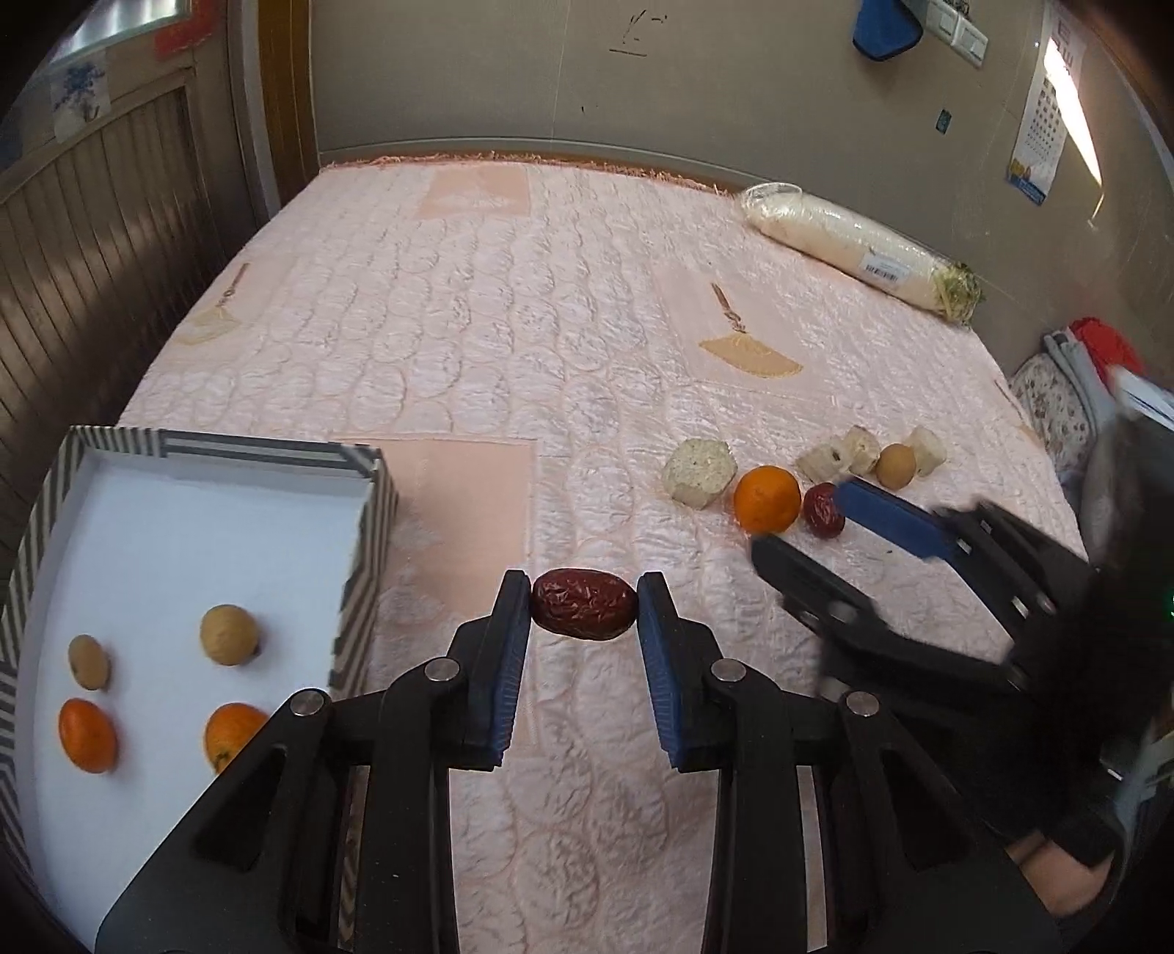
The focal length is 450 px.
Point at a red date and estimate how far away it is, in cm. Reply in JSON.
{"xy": [584, 606], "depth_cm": 11.2}
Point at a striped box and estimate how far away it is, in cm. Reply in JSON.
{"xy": [360, 558], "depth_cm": 13.4}
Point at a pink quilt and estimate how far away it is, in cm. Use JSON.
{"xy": [478, 331], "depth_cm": 24.6}
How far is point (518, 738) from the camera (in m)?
0.138
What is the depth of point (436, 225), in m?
0.316
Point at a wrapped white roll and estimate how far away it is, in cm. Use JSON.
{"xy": [859, 246], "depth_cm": 34.6}
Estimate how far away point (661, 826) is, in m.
0.125
